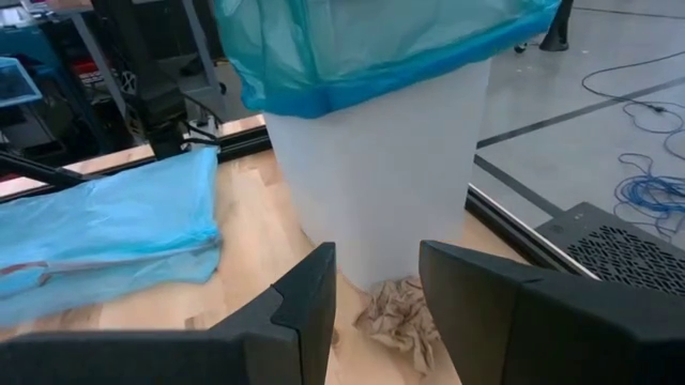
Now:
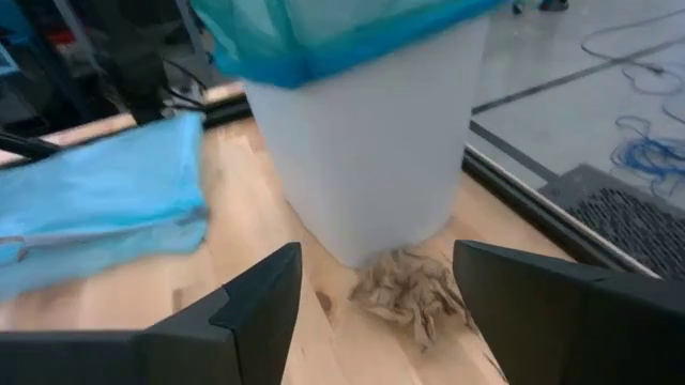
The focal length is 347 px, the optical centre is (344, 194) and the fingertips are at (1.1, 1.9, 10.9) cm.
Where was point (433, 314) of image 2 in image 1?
[432, 343]
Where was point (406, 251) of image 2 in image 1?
[409, 282]
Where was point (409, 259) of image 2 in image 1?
[411, 289]
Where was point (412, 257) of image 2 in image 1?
[414, 287]
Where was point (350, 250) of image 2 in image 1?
[361, 276]
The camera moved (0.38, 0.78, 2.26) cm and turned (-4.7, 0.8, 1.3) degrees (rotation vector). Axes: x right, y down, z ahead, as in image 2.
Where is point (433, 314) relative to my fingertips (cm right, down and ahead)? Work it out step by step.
In image 1: (432, 343)
Lens distortion: small
With the camera's turn undone = (432, 343) rotated by (4.7, -0.8, -1.3) degrees = (427, 308)
Disparity in x = 427 - 433 = -6 px, too small to triangulate
Depth by eye ≈ 29.7 cm
Right of the camera = (x - centre x) · depth / focal length = (433 - 344) · 29.7 / 347 = 7.6 cm
Down from the camera = (y - centre y) · depth / focal length = (314 - 194) · 29.7 / 347 = 10.3 cm
From the fingertips = (right, down, depth) - fingertips = (7.6, 10.3, 29.7) - (1.1, 1.9, 10.9) = (6.5, 8.4, 18.8) cm
Between the fingers? no
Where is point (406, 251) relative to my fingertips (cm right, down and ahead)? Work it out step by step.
In image 1: (409, 282)
Lens distortion: small
With the camera's turn undone = (409, 282) rotated by (4.7, -0.8, -1.3) degrees = (405, 251)
Disparity in x = 405 - 406 = -1 px, too small to triangulate
Depth by eye ≈ 33.9 cm
Right of the camera = (x - centre x) · depth / focal length = (406 - 344) · 33.9 / 347 = 6.1 cm
Down from the camera = (y - centre y) · depth / focal length = (251 - 194) · 33.9 / 347 = 5.6 cm
From the fingertips = (right, down, depth) - fingertips = (6.1, 5.6, 33.9) - (1.1, 1.9, 10.9) = (5.0, 3.7, 23.0) cm
Between the fingers? no
